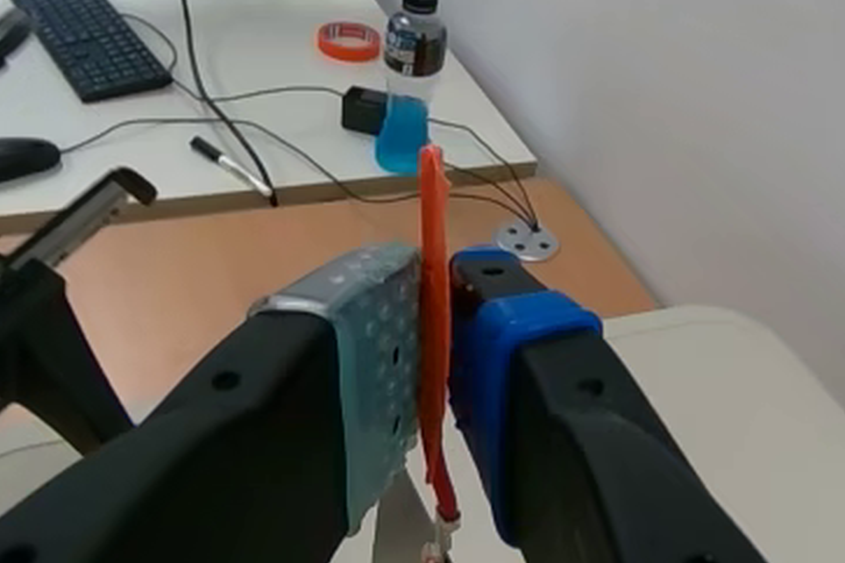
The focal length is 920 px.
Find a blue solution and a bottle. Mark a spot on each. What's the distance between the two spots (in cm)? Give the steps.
Blue solution: pixel (403, 136), depth ≈ 110.4 cm
Bottle: pixel (413, 33), depth ≈ 100.7 cm
Offset across the image ≈ 10.3 cm
Depth offset = 110.4 - 100.7 = 9.7 cm
Distance = sqrt(offset across the image^2 + depth offset^2) = sqrt(10.3^2 + 9.7^2) = 14.1 cm
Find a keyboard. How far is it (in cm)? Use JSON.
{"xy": [103, 61], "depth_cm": 116.4}
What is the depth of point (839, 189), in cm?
76.1
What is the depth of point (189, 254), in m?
0.94
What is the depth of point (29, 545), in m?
0.07
